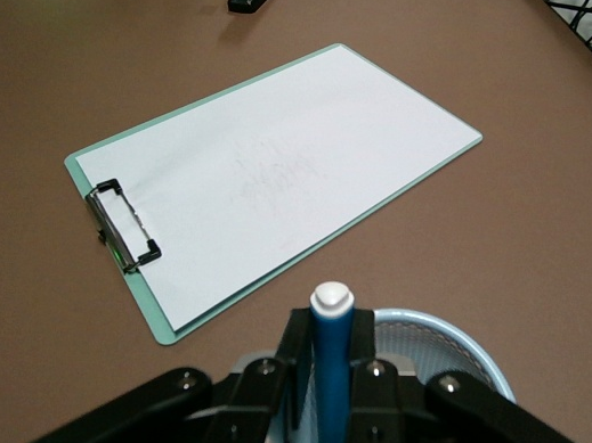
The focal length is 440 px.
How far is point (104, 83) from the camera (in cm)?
46.7
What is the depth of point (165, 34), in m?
0.539
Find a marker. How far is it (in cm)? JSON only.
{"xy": [333, 353], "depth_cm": 14.8}
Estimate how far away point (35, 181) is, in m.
0.368
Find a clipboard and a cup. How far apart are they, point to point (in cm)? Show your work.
Clipboard: at (269, 172), depth ≈ 37.3 cm
Cup: at (452, 353), depth ≈ 18.5 cm
Difference across the image ≈ 14.0 cm
Depth difference = 37.3 - 18.5 = 18.8 cm
Distance = √(difference across the image² + depth difference²) = √(14.0² + 18.8²) = 23.4 cm
